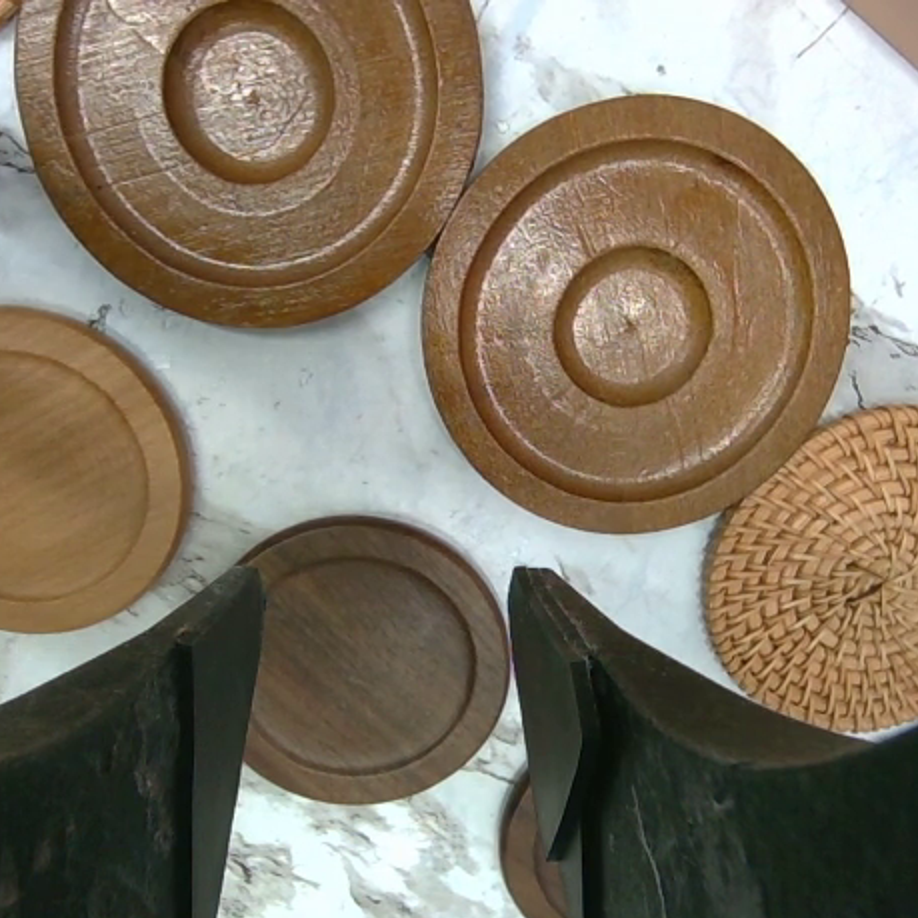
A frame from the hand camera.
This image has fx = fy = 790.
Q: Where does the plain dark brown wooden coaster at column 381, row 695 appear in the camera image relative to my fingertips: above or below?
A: below
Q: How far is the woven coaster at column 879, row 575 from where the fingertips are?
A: 154 mm
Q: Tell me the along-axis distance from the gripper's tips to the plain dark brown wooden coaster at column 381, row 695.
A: 18 mm
